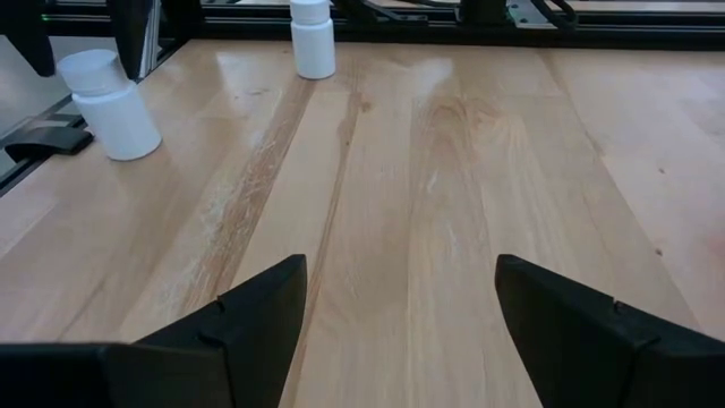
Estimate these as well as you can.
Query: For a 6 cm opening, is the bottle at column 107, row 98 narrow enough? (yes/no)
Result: Yes
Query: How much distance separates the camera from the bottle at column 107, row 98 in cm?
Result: Around 24.6 cm
